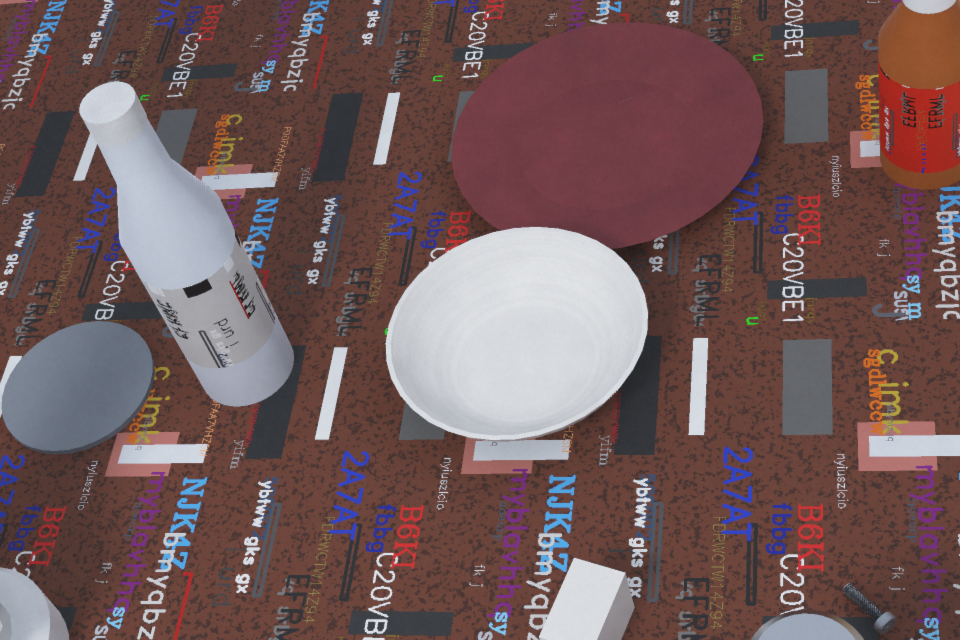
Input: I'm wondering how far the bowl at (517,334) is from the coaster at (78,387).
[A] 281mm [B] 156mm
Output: [A]
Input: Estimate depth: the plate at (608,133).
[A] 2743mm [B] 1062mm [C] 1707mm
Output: [B]
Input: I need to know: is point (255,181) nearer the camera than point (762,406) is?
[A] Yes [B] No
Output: [B]
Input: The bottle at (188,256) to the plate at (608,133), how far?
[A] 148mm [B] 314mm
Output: [B]
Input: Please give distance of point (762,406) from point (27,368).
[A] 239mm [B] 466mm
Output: [B]
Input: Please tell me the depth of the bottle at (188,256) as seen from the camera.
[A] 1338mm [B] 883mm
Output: [B]
